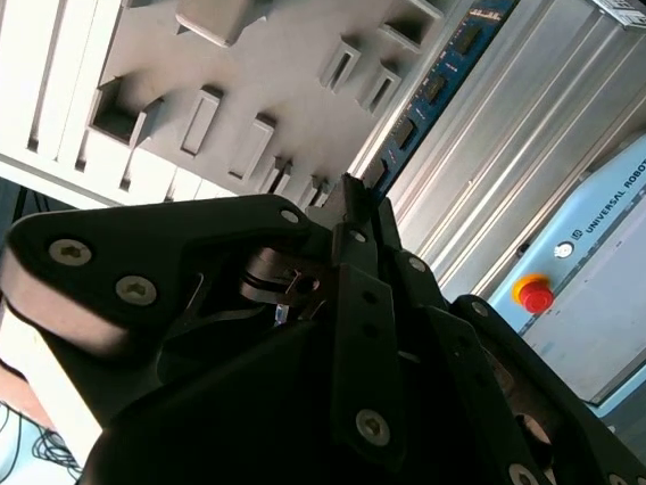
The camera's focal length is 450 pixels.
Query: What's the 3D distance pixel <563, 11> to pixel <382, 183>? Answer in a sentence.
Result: Pixel <563, 11> and pixel <382, 183> are 287mm apart.
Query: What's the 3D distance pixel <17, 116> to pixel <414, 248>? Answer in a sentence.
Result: Pixel <17, 116> and pixel <414, 248> are 369mm apart.
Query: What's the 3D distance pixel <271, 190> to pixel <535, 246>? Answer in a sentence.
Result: Pixel <271, 190> and pixel <535, 246> are 245mm apart.
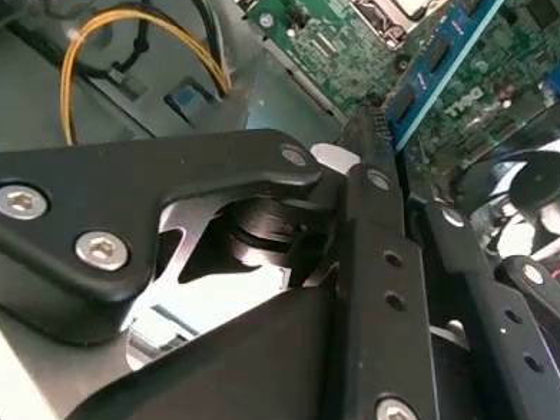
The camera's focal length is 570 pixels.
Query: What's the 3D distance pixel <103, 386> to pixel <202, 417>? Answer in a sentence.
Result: Pixel <103, 386> and pixel <202, 417> are 16mm apart.
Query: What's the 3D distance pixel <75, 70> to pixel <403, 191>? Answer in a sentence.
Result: Pixel <75, 70> and pixel <403, 191> are 292mm apart.
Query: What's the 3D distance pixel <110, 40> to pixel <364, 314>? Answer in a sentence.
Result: Pixel <110, 40> and pixel <364, 314> are 324mm apart.
